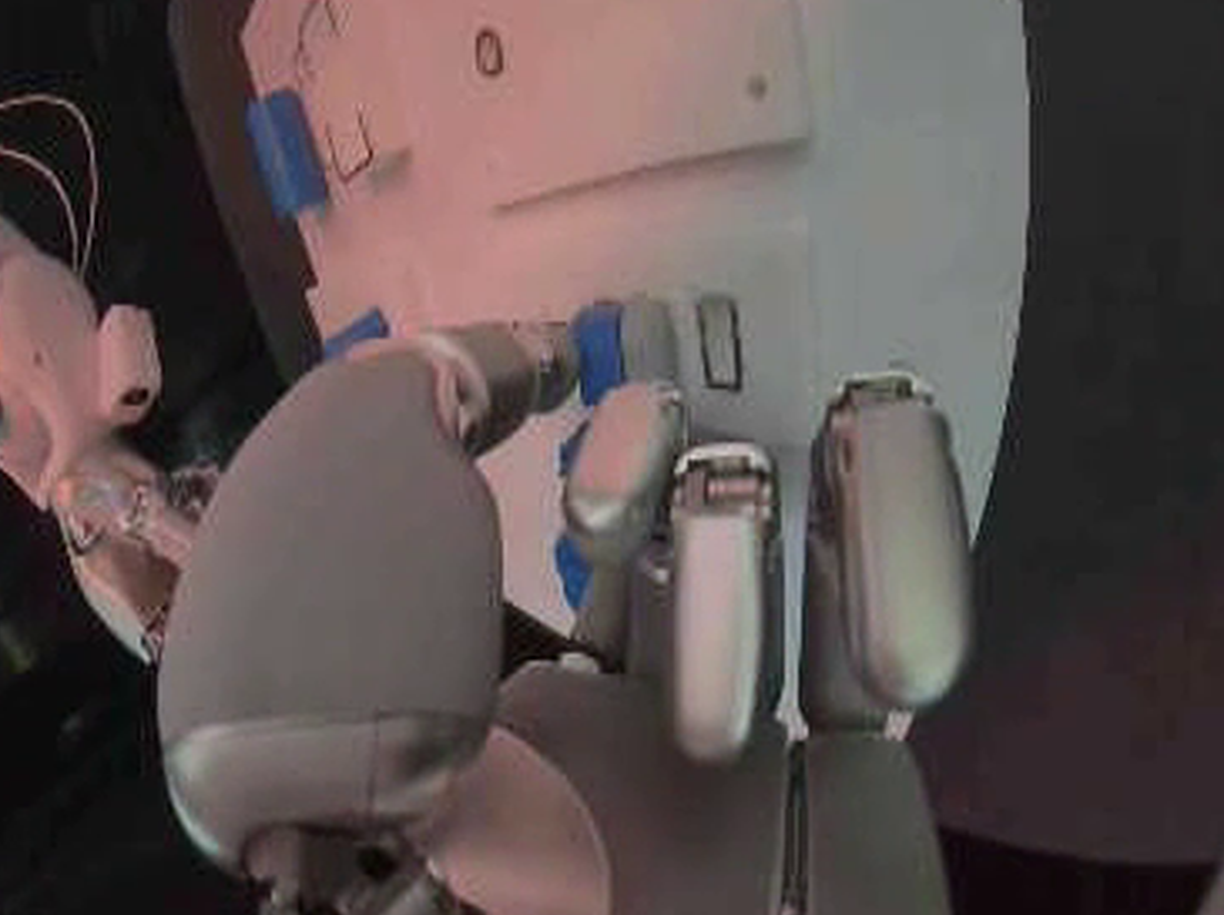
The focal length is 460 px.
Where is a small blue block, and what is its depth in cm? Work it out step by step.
Pixel: (280, 135)
Edges: (270, 96), (302, 209)
Apparent span = sqrt((302 - 270)^2 + (209 - 96)^2) = 117 px
Actual span ≈ 5.4 cm
Depth = focal length * actual span / apparent span = 460 * 5.4 / 117 = 21.2 cm
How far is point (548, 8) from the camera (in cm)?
10.4
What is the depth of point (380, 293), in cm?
22.1
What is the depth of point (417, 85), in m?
0.144
